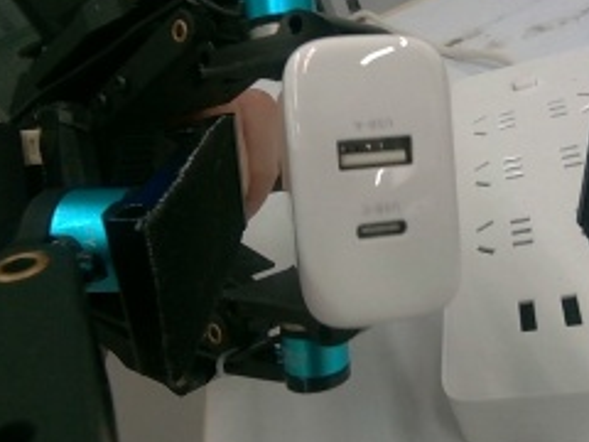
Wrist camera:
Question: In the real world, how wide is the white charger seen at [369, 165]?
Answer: 3 centimeters.

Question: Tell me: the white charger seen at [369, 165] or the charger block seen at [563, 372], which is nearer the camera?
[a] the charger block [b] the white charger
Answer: b

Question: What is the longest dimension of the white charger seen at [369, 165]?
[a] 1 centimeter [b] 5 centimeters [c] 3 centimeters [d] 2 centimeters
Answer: b

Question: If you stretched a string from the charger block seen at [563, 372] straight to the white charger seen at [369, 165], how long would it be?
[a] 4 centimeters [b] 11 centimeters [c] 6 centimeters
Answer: b

